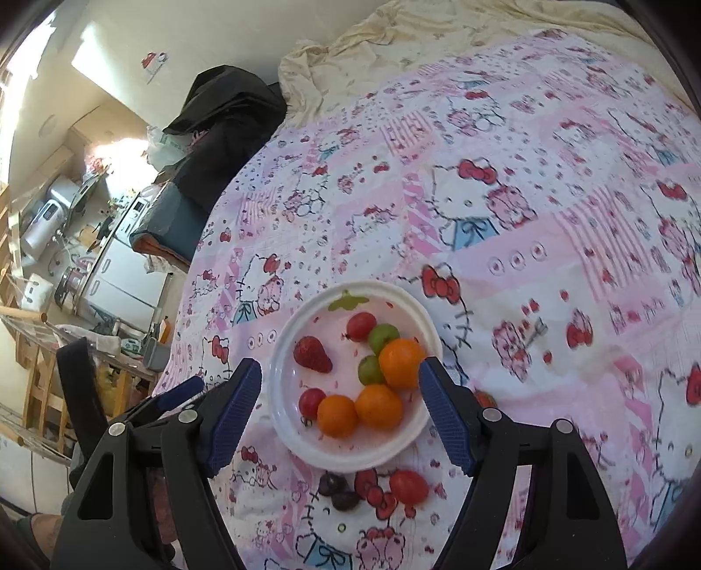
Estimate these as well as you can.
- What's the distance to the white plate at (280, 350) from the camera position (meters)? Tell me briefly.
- I'd say 0.313 m.
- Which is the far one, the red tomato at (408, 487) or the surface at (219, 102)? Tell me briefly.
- It's the surface at (219, 102).
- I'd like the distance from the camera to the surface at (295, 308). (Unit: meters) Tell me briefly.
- Close to 0.338 m.
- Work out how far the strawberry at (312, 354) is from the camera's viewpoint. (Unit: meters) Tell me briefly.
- Roughly 0.284 m.
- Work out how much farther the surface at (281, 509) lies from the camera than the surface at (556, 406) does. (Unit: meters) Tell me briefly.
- 0.079 m farther.
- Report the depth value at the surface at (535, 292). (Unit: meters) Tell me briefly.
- It's 0.183 m away.
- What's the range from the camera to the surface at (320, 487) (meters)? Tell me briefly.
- Roughly 0.209 m from the viewpoint.
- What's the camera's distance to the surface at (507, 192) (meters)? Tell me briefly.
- Roughly 0.235 m.
